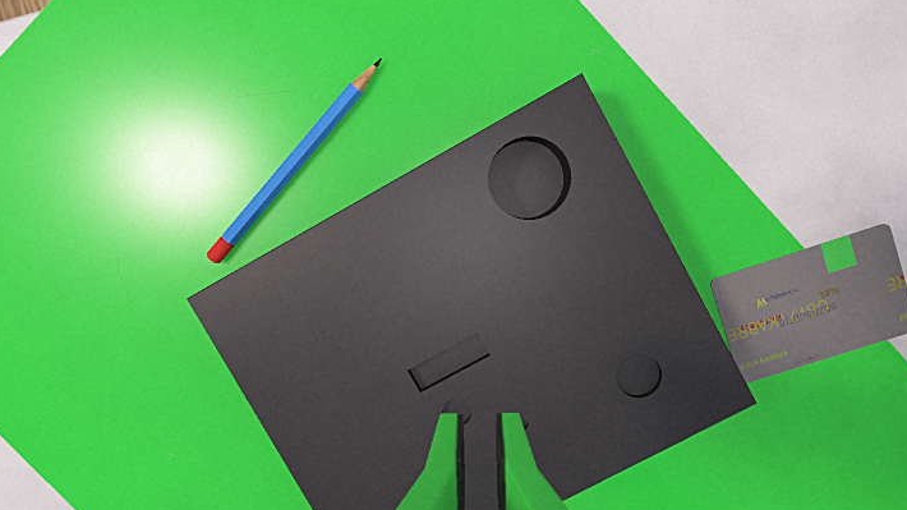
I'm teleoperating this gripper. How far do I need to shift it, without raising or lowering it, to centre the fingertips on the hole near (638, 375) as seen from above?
approximately 6.9 cm
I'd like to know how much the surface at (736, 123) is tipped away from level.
approximately 0 deg
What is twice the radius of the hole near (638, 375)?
approximately 1.9 cm
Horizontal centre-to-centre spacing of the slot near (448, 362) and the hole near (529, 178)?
approximately 8.5 cm
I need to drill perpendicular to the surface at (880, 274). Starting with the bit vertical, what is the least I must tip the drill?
approximately 0 deg
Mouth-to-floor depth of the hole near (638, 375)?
approximately 0.4 cm
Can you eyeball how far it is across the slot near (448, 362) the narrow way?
approximately 1.1 cm
